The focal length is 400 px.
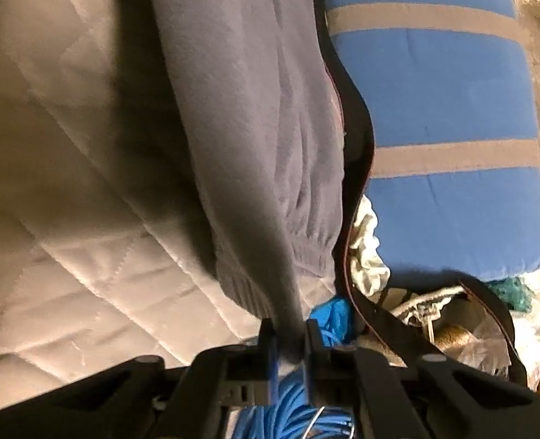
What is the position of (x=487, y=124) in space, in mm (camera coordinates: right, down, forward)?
(311, -139, 512)

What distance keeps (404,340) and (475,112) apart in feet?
1.089

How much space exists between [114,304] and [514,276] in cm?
61.1

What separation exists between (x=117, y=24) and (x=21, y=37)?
0.172 ft

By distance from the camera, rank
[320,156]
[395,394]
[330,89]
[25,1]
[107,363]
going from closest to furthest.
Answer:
[395,394]
[25,1]
[107,363]
[320,156]
[330,89]

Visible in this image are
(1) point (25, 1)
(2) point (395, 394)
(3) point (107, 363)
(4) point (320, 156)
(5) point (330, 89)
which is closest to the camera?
(2) point (395, 394)

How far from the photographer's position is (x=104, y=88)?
17.0 centimetres

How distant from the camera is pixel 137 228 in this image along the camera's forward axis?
0.194m

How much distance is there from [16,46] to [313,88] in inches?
12.48

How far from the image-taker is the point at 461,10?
19.82 inches

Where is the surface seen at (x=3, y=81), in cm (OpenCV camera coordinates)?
(-10.6, -5.5, 12.8)

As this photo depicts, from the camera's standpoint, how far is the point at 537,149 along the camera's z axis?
0.529 m

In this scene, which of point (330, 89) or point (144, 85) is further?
point (330, 89)

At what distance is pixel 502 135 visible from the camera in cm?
51.2

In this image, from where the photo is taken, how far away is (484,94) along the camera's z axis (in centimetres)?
50.9

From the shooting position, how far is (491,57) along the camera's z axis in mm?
506

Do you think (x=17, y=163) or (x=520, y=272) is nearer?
(x=17, y=163)

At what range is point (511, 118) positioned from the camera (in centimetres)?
51.2

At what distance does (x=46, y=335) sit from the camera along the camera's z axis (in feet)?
0.477

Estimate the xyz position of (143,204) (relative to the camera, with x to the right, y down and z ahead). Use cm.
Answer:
(-6.3, -0.8, 19.7)

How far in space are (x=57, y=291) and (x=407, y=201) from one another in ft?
1.550

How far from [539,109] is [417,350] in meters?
0.494
